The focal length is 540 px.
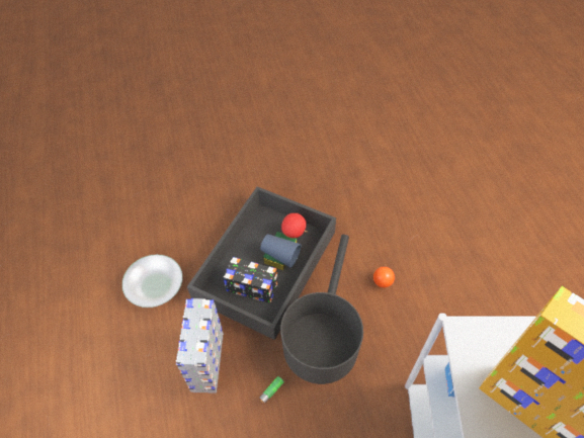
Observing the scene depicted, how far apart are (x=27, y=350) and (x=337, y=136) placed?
1.137 metres

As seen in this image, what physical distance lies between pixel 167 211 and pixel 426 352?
2.944 ft

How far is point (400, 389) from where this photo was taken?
1335 millimetres

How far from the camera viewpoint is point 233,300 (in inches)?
58.15

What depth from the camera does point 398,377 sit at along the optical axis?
4.437 ft

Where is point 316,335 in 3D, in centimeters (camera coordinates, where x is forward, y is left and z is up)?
(141.6, -6.3, -30.5)

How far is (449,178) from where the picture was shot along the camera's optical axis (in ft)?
5.647

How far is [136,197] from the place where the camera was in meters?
1.692

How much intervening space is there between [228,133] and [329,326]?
2.563 feet

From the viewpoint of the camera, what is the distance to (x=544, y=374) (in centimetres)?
77.2

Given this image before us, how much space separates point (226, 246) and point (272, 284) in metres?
0.195

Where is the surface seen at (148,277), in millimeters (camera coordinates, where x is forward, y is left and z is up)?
(1521, 406, -166)

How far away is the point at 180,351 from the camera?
1191mm

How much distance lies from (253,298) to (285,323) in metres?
0.153

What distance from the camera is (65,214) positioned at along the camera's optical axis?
1.657 m

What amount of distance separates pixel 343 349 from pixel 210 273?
0.422 meters

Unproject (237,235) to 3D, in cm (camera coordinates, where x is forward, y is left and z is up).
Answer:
(159.2, 16.1, -4.8)

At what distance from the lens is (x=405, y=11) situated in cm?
223.4
